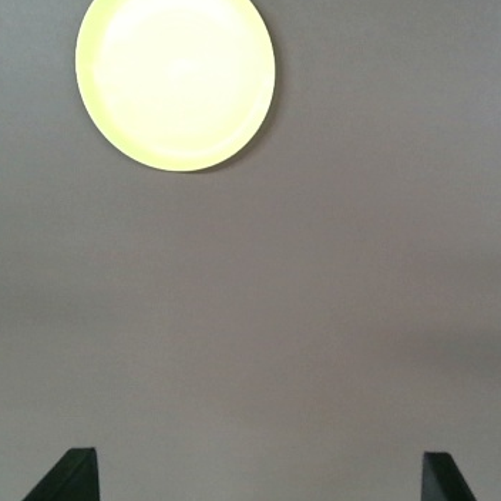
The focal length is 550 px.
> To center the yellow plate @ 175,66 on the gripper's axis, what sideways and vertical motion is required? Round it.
Left 11 cm, up 21 cm
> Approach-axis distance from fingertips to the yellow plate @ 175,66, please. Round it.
38 cm
